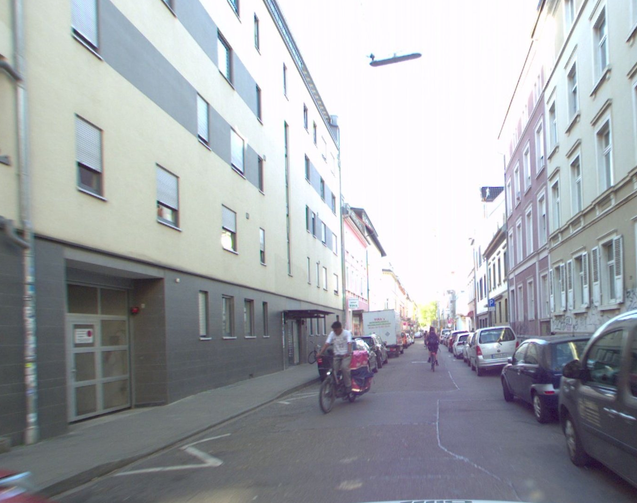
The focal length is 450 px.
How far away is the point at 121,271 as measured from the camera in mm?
11138

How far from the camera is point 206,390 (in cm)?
1376

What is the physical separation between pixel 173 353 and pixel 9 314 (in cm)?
452

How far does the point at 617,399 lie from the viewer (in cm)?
315

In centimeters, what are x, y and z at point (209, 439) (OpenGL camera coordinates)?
(-174, -305, -767)

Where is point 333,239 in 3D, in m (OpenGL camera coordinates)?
(1.25, 0.75, -33.02)

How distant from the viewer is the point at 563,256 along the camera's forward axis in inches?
637

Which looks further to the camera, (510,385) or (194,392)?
(194,392)

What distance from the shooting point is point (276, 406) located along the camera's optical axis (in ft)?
35.2

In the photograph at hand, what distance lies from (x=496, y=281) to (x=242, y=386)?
25421mm

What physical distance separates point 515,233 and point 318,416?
2186 cm

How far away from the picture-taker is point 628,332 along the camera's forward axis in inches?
125

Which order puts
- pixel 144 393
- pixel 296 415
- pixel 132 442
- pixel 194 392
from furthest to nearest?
pixel 194 392, pixel 144 393, pixel 296 415, pixel 132 442

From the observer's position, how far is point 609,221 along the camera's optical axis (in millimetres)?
11843

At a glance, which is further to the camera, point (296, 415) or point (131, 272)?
point (131, 272)

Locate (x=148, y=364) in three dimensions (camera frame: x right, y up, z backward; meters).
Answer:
(-4.04, -2.83, -12.21)

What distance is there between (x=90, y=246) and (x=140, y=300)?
255cm

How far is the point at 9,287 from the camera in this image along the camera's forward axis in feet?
27.6

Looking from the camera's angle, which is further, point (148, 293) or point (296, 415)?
point (148, 293)

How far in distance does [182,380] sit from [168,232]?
3.77 metres

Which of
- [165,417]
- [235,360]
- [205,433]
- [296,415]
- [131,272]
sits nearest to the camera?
[205,433]

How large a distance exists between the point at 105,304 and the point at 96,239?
88.7 inches

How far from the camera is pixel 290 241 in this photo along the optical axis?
23313 millimetres
